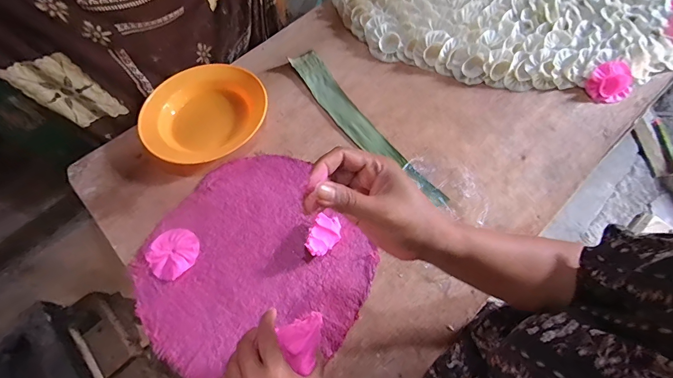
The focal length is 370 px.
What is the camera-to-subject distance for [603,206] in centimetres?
147.5

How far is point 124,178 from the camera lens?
65.3 centimetres

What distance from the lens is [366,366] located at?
1.580 ft

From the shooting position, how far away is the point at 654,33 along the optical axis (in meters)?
0.63

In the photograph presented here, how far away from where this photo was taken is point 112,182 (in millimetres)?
650

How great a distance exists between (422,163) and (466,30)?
0.962 ft

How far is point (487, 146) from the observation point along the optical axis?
2.029 ft

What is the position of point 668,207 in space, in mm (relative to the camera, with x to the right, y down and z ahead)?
(1382, 78, 1423)

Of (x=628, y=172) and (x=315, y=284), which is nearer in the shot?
(x=315, y=284)

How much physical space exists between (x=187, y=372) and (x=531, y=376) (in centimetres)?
41.9

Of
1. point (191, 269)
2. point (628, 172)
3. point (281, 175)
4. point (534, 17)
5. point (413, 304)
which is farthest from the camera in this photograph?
point (628, 172)

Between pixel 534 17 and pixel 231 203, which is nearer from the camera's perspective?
pixel 231 203

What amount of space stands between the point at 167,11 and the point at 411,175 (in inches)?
19.50

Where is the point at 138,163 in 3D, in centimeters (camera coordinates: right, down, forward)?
(-34.4, -4.6, 66.5)

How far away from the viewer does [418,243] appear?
29.5 centimetres

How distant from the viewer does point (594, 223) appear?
57.25 inches

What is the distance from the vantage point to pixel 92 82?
0.62 m

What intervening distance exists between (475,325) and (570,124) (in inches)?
15.59

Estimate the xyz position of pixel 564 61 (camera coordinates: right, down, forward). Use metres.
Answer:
(0.421, -0.235, 0.641)

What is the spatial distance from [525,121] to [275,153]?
450mm

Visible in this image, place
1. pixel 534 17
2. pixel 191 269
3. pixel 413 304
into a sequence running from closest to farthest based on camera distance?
pixel 413 304
pixel 191 269
pixel 534 17

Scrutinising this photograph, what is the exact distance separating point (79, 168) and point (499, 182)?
72.9cm

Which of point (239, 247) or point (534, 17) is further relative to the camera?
point (534, 17)
